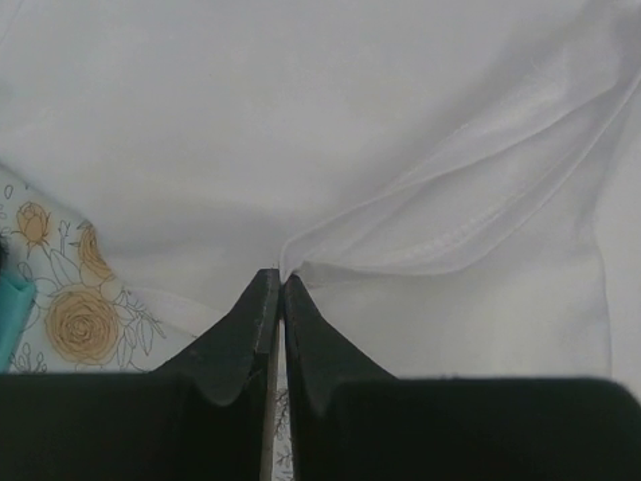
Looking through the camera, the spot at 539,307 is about 22.5 cm away.
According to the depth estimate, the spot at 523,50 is 21.9 cm from the camera.
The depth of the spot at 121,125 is 24.0 cm.
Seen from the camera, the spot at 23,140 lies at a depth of 24.5 cm.
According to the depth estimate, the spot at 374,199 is 22.5 cm from the camera.
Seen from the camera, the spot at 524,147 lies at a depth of 21.7 cm.
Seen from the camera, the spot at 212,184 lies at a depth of 23.8 cm.
